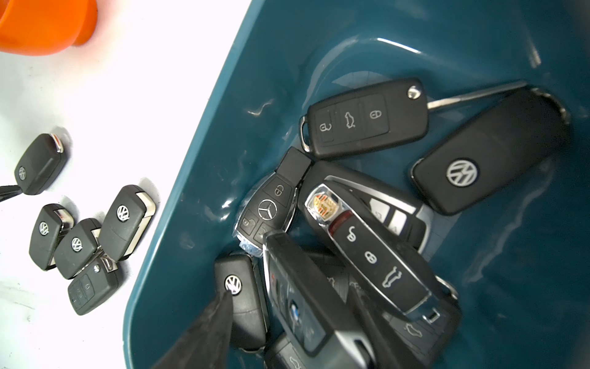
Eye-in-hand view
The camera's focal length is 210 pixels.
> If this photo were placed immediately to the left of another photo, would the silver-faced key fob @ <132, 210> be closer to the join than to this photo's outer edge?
no
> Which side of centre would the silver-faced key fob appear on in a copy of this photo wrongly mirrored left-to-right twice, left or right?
left
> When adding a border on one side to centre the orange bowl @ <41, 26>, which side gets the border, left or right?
left
